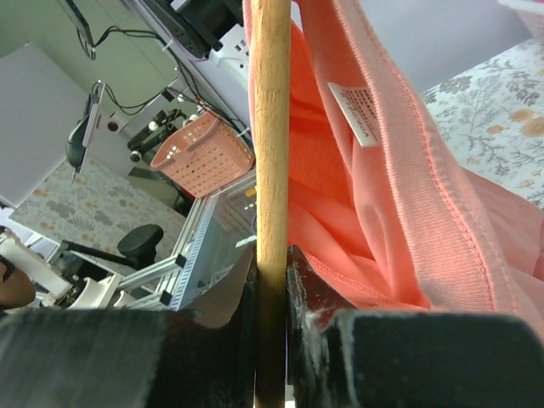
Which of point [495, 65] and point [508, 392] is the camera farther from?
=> point [495, 65]
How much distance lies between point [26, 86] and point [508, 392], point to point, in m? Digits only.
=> 2.790
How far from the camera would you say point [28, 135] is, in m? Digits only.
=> 2.031
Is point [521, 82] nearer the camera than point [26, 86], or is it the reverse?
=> point [521, 82]
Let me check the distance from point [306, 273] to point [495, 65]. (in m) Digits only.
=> 0.702
